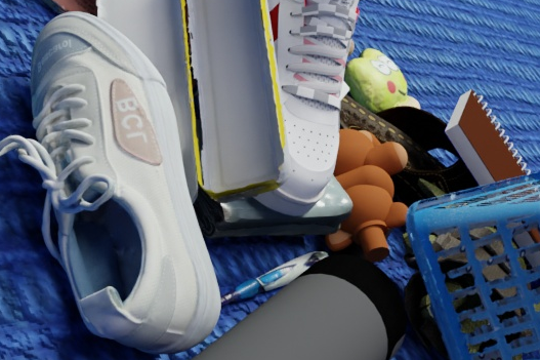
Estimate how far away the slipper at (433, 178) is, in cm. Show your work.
Edge pixels: (336, 169), (527, 169)
True span across the view ≈ 17.9 cm
Apparent span = 527 - 336 = 191 px
Focal length ≈ 940 px
Distance = focal length × true span / apparent span = 940 × 17.9 / 191 = 88.1 cm
